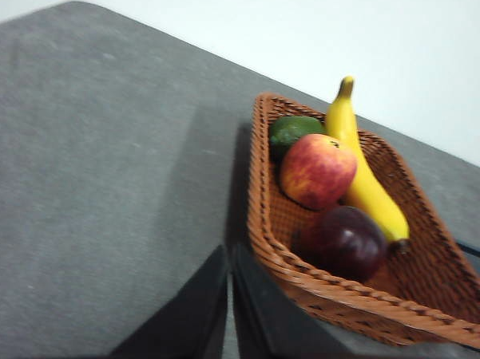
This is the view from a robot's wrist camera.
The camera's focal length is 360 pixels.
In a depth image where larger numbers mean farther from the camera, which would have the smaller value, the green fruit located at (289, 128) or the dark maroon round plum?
The dark maroon round plum.
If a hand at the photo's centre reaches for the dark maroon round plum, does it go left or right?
Right.
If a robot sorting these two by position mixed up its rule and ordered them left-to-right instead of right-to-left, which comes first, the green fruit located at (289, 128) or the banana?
The green fruit.
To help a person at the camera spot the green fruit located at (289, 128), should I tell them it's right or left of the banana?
Left.
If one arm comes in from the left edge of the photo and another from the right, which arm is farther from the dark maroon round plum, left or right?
Left.
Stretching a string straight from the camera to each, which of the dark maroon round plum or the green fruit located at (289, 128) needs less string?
The dark maroon round plum.
